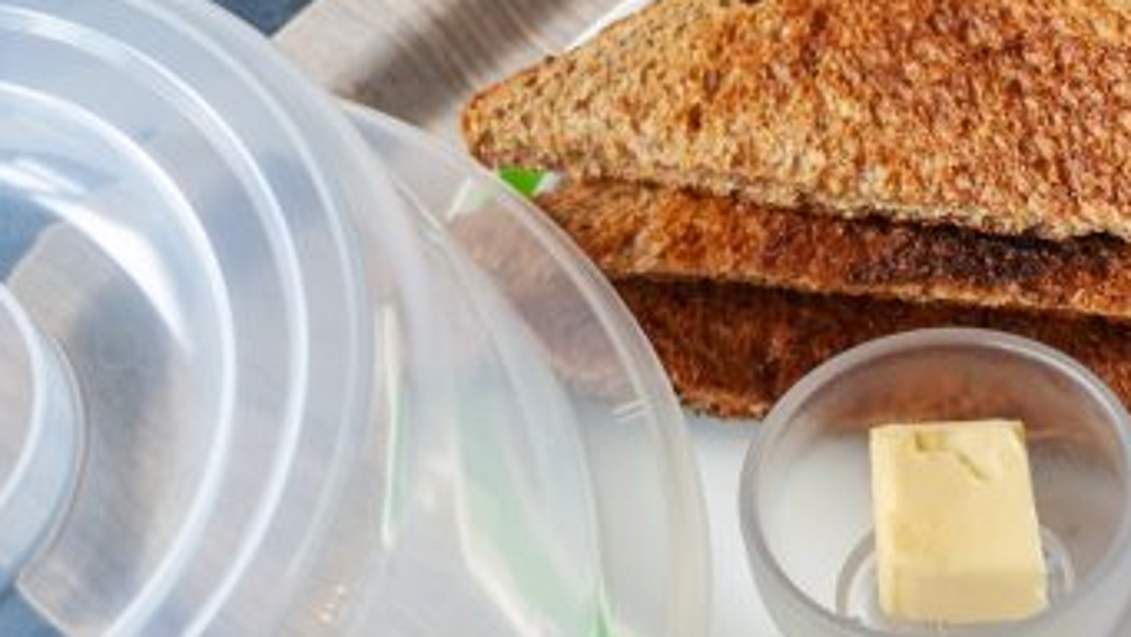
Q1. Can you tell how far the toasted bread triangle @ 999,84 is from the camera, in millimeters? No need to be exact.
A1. 718 mm

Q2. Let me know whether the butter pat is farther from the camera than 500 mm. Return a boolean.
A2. true

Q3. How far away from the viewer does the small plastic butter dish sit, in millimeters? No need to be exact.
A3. 710 mm

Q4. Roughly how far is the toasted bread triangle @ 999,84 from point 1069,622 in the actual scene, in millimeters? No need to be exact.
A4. 86 mm

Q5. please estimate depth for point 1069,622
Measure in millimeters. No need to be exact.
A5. 681 mm

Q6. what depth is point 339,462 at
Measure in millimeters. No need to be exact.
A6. 620 mm

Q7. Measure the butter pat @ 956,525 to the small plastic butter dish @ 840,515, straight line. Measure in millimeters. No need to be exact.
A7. 30 mm

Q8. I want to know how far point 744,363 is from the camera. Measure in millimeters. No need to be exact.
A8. 722 mm

